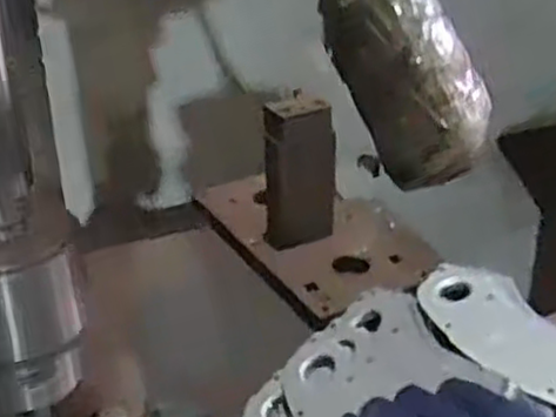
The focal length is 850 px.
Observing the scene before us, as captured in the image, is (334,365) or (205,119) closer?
(334,365)

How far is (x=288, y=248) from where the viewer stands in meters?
0.914

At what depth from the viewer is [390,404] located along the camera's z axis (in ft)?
1.817

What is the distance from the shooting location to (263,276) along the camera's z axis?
886 mm

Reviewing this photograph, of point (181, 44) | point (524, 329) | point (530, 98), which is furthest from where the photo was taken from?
point (530, 98)

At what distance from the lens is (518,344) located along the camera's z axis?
603mm

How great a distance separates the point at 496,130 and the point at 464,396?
4.108ft

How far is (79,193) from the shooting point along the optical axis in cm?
131.0

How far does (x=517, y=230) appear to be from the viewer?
184.1 centimetres

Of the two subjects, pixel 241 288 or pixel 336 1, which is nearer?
pixel 336 1

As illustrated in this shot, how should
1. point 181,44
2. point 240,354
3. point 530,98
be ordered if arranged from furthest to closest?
1. point 530,98
2. point 181,44
3. point 240,354

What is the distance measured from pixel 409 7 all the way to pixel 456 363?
367 mm

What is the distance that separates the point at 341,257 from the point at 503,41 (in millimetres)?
883

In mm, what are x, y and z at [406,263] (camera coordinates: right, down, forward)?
(133, 57, 894)

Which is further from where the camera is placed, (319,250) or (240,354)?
(319,250)

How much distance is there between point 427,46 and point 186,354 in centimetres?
57.2

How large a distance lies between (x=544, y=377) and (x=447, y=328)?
84 mm

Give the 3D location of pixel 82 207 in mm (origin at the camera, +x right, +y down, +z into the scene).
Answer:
(-309, -2, 1323)

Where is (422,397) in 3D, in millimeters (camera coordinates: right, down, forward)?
(92, 121, 554)

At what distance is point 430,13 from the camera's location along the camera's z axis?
0.926 feet

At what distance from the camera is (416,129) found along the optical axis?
29.5 centimetres

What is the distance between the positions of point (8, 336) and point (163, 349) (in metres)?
0.539

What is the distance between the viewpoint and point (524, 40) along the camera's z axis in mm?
1612
